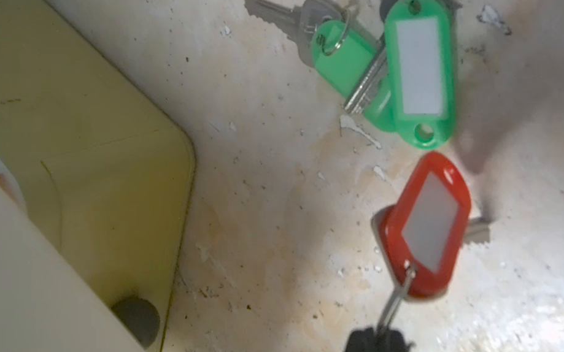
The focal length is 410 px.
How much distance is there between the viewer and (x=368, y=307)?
180 mm

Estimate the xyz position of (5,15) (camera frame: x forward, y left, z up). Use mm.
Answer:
(274, 161, 92)

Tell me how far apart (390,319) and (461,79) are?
0.071m

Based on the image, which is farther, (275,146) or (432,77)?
(275,146)

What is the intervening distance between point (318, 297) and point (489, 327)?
0.081m

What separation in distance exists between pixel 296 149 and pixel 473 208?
80mm

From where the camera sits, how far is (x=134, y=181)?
0.213 metres

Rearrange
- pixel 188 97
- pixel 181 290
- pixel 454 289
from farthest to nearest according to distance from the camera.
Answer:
pixel 181 290, pixel 188 97, pixel 454 289

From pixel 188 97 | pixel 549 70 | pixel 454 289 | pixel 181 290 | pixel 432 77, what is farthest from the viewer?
pixel 181 290

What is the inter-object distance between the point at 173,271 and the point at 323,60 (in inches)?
7.06

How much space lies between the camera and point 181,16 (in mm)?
214

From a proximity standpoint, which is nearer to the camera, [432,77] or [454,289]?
[432,77]

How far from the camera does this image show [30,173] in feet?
0.652

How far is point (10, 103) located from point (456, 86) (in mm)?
207

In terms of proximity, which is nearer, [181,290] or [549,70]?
[549,70]

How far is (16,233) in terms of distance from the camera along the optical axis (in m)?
0.169

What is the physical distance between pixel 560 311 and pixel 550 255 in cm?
1.8

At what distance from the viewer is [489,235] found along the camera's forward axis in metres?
0.131

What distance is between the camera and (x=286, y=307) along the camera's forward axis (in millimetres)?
220

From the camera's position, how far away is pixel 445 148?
0.437 ft

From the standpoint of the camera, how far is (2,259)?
0.161 meters

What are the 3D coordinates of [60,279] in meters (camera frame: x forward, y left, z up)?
(0.157, 0.069, -0.030)

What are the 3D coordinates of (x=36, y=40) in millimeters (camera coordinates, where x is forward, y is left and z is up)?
(264, 138, 76)
